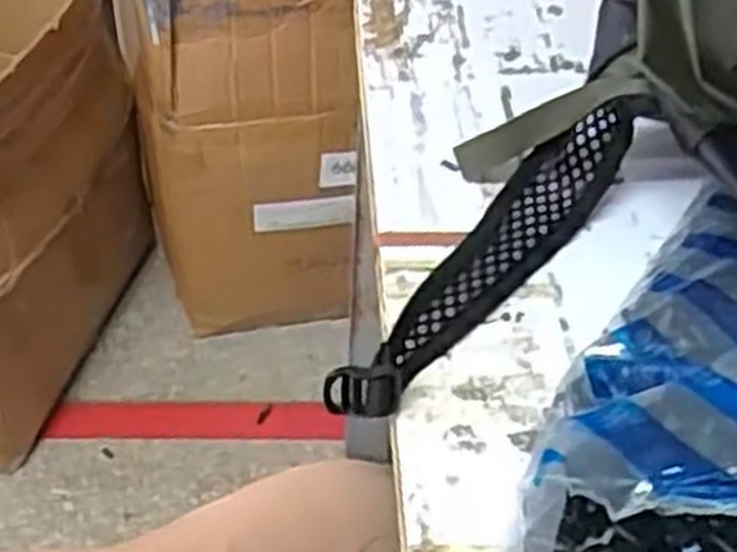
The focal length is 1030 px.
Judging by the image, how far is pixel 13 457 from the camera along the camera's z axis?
127.5cm

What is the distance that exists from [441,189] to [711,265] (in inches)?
6.42

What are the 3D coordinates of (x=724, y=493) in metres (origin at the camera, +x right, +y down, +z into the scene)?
(0.118, 0.073, 0.370)

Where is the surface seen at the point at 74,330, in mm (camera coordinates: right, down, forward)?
(-401, 75, 1372)

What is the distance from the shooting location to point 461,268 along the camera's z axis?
56.3 cm

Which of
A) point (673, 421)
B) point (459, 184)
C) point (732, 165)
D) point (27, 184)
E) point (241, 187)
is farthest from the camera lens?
point (241, 187)

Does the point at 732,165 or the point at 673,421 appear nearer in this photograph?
the point at 673,421

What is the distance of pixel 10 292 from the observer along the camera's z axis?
3.709 feet

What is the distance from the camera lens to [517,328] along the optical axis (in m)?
0.542

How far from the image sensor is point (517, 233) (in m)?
0.581

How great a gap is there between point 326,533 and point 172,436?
0.856 meters

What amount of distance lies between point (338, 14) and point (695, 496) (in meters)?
0.826

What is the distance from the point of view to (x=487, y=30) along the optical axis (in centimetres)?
71.3

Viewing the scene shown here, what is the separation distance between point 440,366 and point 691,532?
0.133 meters

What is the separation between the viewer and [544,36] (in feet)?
2.326

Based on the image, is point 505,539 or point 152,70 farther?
point 152,70

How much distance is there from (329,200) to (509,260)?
70.9 cm

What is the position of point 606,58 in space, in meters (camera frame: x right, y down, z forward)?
(0.145, -0.135, 0.657)

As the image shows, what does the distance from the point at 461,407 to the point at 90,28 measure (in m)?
0.811

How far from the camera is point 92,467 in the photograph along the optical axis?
130.7 centimetres

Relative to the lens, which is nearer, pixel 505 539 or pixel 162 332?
pixel 505 539

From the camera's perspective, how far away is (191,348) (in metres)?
1.423

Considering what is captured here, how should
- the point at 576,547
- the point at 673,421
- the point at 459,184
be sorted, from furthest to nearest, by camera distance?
the point at 459,184
the point at 576,547
the point at 673,421
